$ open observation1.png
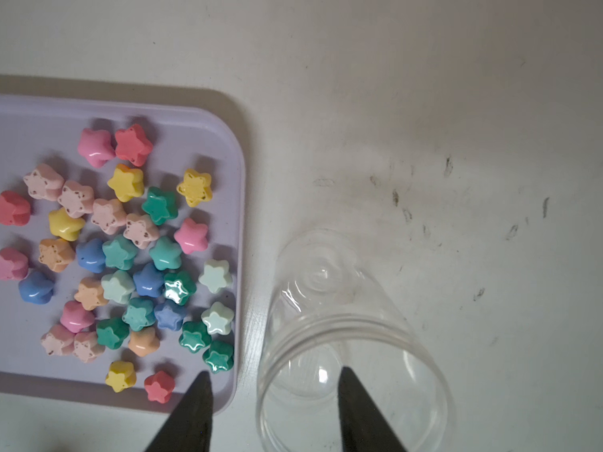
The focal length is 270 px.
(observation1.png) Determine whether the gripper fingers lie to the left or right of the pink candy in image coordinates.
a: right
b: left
a
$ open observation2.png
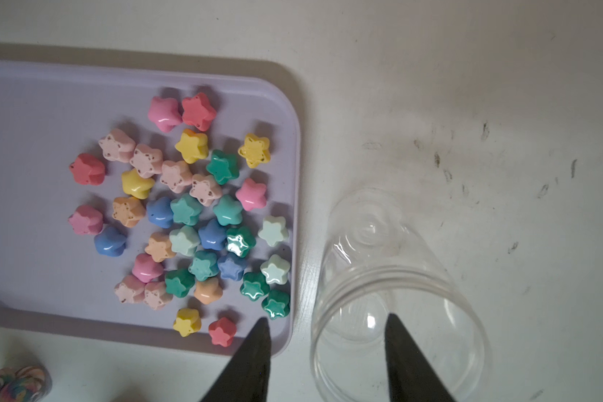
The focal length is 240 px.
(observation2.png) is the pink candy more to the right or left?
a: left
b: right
a
